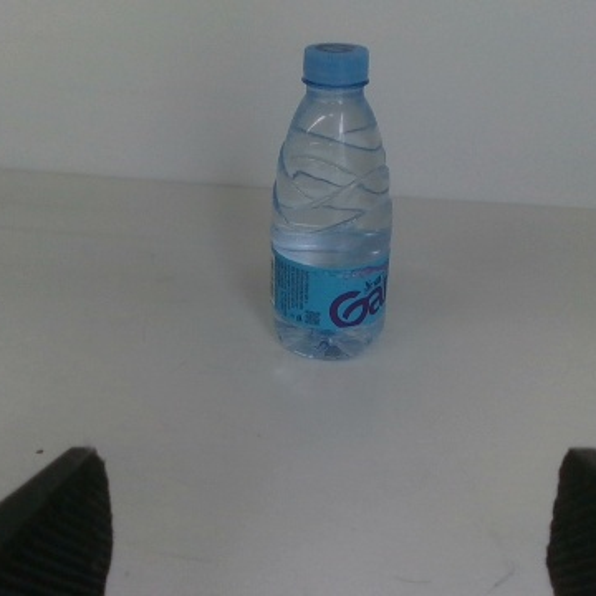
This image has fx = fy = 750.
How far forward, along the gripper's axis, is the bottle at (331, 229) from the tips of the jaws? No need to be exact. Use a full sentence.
The forward distance from the fingertips along the approach axis to the bottle at (331, 229) is 27 centimeters.
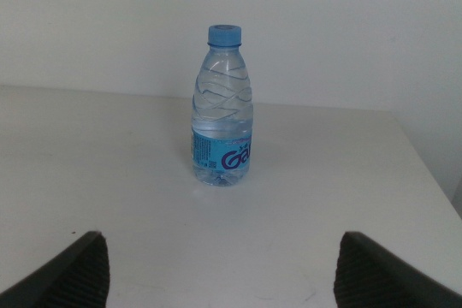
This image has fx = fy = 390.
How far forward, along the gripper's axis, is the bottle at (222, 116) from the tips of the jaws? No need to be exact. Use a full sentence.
The forward distance from the fingertips along the approach axis to the bottle at (222, 116) is 27 centimeters.
